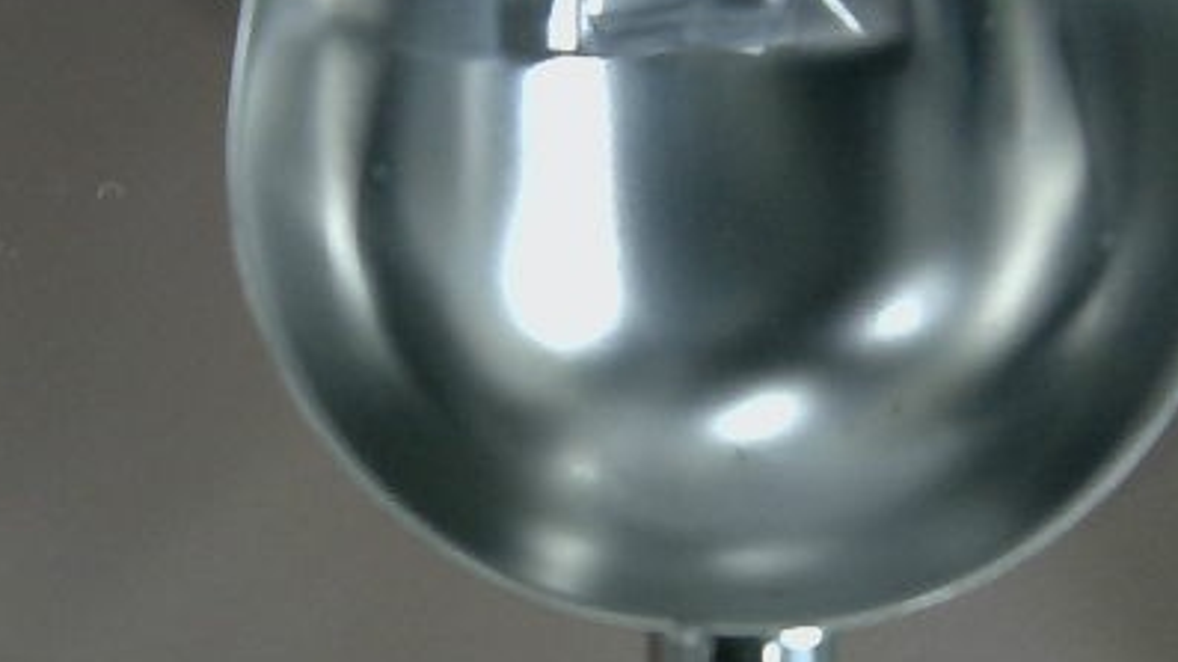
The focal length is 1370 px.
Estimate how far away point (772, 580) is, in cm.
12.0
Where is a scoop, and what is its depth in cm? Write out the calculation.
Location: (740, 117)
Opposite edges: (327, 436), (1149, 436)
Apparent size = 1149 - 327 = 822 px
Physical size ≈ 7.7 cm
Depth = focal length × physical size / apparent size = 1370 × 7.7 / 822 = 12.8 cm
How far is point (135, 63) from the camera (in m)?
0.314
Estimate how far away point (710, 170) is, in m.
0.129
